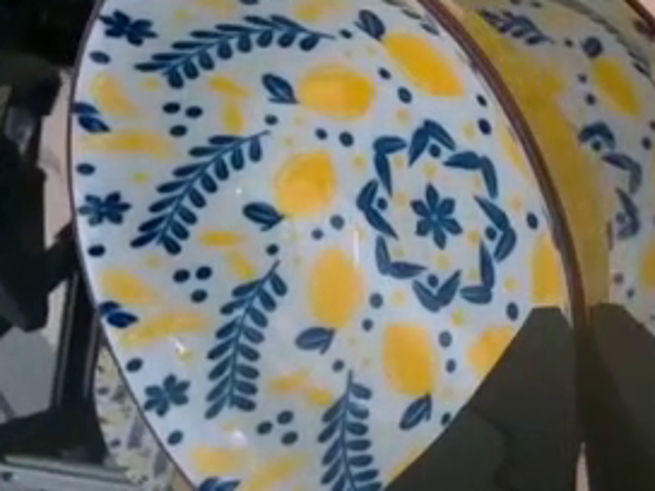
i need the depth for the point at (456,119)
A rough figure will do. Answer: Estimated at 15 cm.
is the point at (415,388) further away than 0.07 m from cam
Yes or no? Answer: Yes.
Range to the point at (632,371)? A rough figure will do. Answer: I'd estimate 8 cm.
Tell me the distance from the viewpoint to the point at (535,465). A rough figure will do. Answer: Roughly 6 cm from the viewpoint.
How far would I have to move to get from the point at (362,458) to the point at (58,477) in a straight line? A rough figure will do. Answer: Straight line: 63 cm.
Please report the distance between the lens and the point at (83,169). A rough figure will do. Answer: It's about 18 cm away.
